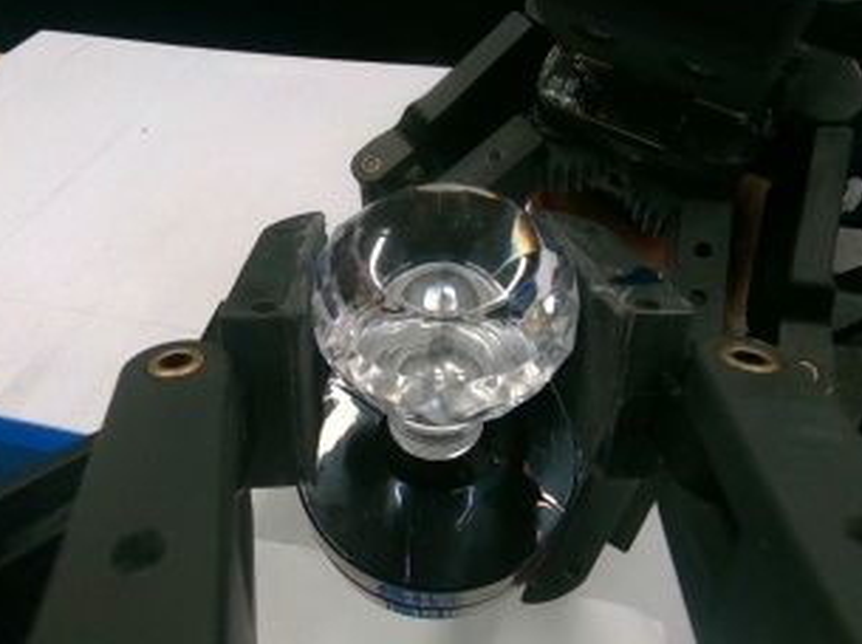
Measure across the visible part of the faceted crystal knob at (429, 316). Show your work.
Real size ~ 3.4 cm
Edges: (349, 384), (538, 226)
Size in the image = sqrt((538 - 349)**2 + (384 - 226)**2) = 246 px
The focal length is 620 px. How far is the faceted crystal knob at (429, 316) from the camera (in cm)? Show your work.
Depth = focal length * real size / size in the image = 620 * 3.4 / 246 = 8.6 cm
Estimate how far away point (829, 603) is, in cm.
4.4
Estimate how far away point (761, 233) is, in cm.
13.5
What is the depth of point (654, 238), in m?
0.16
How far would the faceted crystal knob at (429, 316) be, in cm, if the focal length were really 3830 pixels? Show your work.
Depth = focal length * real size / size in the image = 3830 * 3.4 / 246 = 52.9 cm
